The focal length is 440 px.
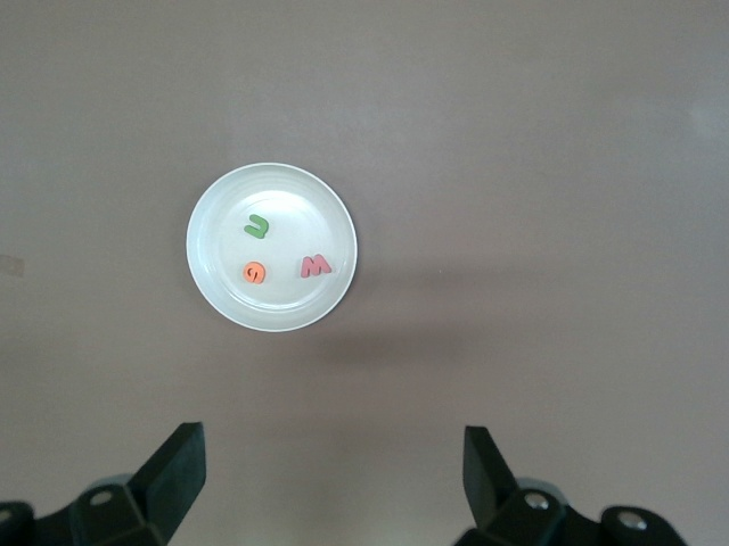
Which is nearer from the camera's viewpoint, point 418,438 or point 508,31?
point 508,31

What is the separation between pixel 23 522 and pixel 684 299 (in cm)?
66.1

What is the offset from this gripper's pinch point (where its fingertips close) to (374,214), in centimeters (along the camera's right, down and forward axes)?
(1.9, -13.3, 36.8)

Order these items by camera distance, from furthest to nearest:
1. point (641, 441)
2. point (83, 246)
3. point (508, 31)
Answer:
point (641, 441)
point (83, 246)
point (508, 31)

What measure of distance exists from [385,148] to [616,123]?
27.5cm

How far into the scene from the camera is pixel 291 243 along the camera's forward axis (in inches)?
21.00

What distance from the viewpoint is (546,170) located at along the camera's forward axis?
1.723 ft

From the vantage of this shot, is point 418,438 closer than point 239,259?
No

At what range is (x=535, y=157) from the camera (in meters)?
0.52

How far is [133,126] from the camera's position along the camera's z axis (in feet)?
1.68

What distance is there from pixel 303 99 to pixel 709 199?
50.4cm

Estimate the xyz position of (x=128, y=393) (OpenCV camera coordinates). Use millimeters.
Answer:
(-311, 154, 569)

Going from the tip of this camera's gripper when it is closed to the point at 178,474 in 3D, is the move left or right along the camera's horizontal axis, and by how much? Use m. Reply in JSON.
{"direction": "left", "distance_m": 0.045}

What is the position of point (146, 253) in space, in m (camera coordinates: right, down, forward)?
(-0.271, -0.027, 0.537)

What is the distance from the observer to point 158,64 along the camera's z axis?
50.0 cm

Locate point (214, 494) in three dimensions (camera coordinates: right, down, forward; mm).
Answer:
(-207, 299, 594)

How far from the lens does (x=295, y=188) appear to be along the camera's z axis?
0.52 meters

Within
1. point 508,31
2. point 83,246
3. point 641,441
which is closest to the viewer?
point 508,31

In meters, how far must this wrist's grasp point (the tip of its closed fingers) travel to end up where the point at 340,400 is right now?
0.42

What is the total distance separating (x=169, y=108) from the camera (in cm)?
50.8

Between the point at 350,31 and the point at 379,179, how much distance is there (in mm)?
168

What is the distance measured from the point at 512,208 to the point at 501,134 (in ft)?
0.29

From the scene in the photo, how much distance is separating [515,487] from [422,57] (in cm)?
49.4

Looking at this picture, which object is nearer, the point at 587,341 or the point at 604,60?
the point at 604,60

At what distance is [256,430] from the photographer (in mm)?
579

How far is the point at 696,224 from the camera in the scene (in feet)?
1.77

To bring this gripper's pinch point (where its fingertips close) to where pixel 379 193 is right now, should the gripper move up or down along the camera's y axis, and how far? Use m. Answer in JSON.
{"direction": "up", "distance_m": 0.157}
